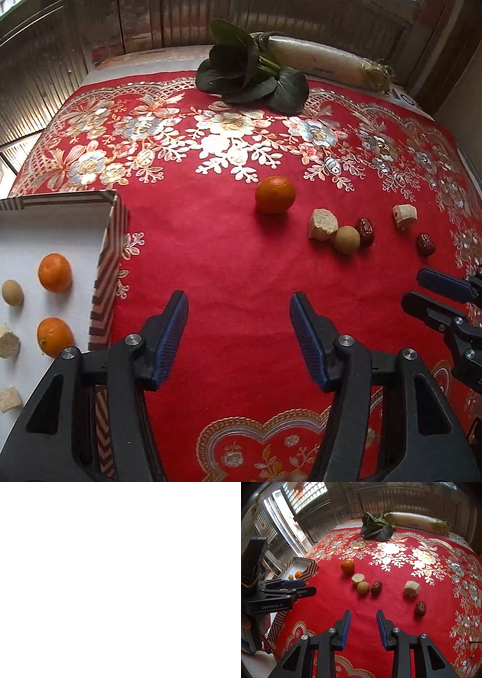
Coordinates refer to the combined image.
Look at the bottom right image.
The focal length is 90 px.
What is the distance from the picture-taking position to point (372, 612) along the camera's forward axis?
166mm

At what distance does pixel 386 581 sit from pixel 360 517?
58.3cm

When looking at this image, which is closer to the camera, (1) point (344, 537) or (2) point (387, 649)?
(2) point (387, 649)

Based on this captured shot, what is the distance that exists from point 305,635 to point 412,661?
0.154 metres

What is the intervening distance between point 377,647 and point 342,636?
0.090m

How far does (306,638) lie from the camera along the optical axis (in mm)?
62

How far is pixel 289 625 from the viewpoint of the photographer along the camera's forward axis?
0.633 feet

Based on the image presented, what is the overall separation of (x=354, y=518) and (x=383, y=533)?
1.476ft

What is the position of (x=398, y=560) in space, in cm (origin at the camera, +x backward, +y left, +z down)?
(-21.3, -9.0, -7.0)

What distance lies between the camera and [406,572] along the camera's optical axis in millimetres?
191

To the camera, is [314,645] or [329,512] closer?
[314,645]

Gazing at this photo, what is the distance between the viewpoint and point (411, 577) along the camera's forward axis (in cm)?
18.1

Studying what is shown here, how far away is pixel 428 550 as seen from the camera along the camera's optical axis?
0.672 feet

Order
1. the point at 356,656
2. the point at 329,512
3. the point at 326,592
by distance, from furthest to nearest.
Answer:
the point at 329,512
the point at 326,592
the point at 356,656

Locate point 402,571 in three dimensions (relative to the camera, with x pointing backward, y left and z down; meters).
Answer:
(-0.195, -0.092, -0.041)

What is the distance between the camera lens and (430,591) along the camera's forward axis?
0.501ft

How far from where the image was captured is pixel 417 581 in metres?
0.173
